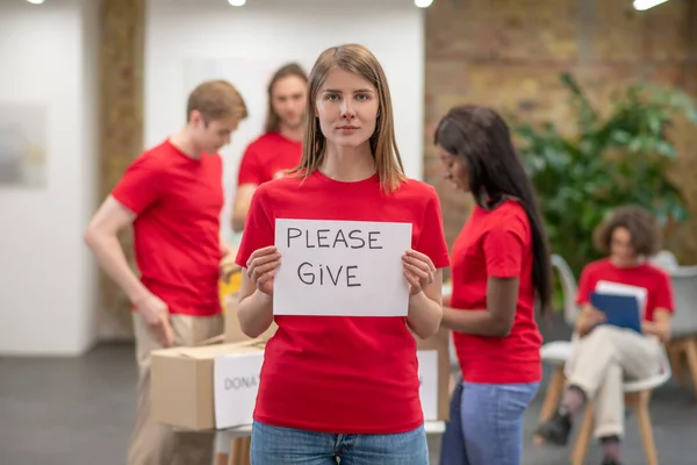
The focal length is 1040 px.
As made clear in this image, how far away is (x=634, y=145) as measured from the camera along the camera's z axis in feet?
24.5

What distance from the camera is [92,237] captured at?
11.3 ft

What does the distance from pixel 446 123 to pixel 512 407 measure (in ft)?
2.53

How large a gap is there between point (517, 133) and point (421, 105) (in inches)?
34.5

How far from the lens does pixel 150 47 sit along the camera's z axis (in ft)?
24.1

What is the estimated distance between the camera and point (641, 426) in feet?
15.5

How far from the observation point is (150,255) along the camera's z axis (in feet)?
11.4

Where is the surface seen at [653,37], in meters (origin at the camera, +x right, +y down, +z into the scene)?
(2.48, -1.58, 8.41)

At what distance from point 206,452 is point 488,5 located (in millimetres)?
5582

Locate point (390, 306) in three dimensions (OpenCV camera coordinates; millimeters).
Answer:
(80, 139, 1949)

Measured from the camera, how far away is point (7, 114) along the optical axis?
7762 millimetres

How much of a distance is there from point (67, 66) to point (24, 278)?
1615 mm

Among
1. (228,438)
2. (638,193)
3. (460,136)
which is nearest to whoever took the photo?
(460,136)

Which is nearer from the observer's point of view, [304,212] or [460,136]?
[304,212]

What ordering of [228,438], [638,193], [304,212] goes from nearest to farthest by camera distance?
[304,212] → [228,438] → [638,193]

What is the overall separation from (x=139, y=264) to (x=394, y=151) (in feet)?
5.56

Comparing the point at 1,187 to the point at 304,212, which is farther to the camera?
the point at 1,187

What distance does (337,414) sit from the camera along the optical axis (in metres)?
1.94

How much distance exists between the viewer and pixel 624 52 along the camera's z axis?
27.6ft

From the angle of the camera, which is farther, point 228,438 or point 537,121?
point 537,121

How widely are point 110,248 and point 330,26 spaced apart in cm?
433

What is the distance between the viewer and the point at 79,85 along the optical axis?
7.70 meters

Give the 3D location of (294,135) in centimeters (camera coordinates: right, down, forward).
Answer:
(-21, -37, 395)
